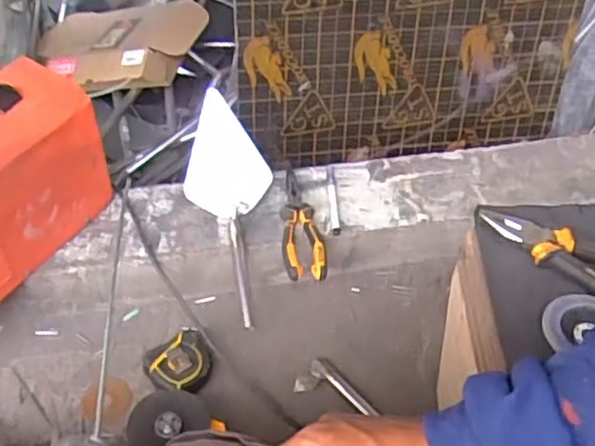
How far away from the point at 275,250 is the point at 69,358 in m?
0.320

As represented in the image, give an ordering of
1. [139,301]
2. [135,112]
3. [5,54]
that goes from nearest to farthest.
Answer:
[139,301]
[135,112]
[5,54]

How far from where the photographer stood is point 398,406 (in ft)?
2.859

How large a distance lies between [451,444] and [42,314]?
2.321 feet

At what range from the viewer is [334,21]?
98.2 centimetres

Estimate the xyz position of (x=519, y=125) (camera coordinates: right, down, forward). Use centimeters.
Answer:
(38.1, -16.9, 116.1)

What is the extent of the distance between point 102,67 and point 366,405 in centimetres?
86.8

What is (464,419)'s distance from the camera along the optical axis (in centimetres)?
35.8

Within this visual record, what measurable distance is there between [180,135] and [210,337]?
0.486 m

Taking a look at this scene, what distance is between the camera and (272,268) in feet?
3.120

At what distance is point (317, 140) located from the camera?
1097 millimetres

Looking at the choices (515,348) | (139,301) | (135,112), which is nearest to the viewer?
(515,348)

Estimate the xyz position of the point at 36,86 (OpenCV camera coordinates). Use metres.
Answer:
(-0.314, -0.165, 0.782)

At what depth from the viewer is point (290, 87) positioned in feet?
3.376

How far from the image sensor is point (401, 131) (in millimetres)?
1124

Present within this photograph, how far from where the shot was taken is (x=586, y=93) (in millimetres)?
1202

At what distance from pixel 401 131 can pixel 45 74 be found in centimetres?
58.5

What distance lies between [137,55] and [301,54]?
0.425 meters

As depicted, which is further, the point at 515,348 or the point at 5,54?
the point at 5,54

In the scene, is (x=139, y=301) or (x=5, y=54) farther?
(x=5, y=54)

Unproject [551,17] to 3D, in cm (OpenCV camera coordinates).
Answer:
(39.6, -32.2, 105.7)

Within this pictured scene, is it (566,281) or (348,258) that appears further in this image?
(348,258)

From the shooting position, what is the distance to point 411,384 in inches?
35.07
